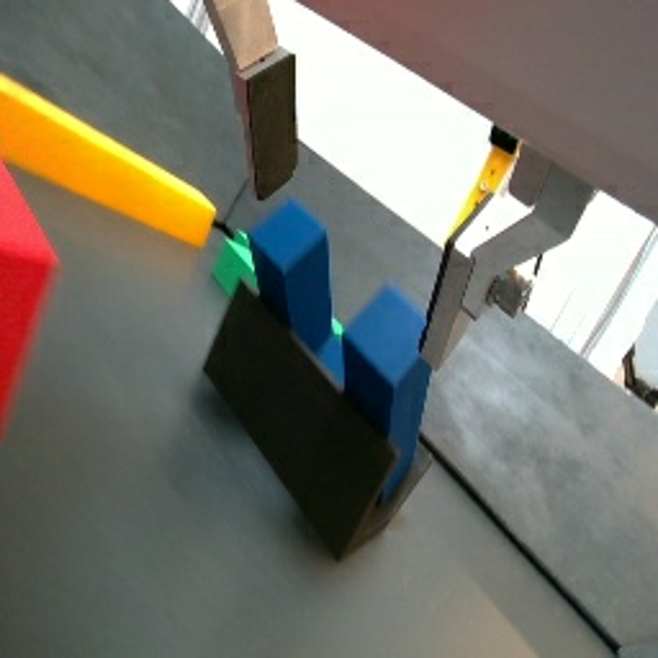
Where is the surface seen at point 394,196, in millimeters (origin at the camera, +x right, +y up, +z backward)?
(126, 175, -693)

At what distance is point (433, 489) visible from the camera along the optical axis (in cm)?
33.3

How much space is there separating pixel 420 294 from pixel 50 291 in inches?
15.67

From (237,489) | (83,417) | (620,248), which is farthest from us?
(620,248)

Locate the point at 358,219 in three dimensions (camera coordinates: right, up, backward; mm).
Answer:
(53, 121, -577)

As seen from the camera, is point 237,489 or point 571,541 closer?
point 237,489

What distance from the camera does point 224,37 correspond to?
0.433ft

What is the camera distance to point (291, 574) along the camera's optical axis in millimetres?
164

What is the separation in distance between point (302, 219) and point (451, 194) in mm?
496

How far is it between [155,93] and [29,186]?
24.1cm

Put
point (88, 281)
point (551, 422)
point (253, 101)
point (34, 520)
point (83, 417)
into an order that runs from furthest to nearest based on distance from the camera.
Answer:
point (551, 422) → point (88, 281) → point (83, 417) → point (253, 101) → point (34, 520)

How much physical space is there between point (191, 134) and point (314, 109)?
0.351 meters

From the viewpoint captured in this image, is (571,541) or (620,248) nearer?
(571,541)

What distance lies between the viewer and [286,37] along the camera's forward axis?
0.868 metres

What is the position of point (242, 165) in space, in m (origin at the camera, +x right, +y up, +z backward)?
(-0.120, 0.191, -0.617)

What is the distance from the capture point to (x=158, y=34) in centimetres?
49.2

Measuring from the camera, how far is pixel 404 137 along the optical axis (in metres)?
0.693

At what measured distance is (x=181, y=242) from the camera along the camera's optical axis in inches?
16.10

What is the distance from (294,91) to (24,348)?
0.357ft

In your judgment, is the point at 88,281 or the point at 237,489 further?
the point at 88,281

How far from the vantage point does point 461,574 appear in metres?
0.254

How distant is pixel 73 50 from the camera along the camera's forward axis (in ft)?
1.308

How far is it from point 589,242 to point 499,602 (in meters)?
0.425
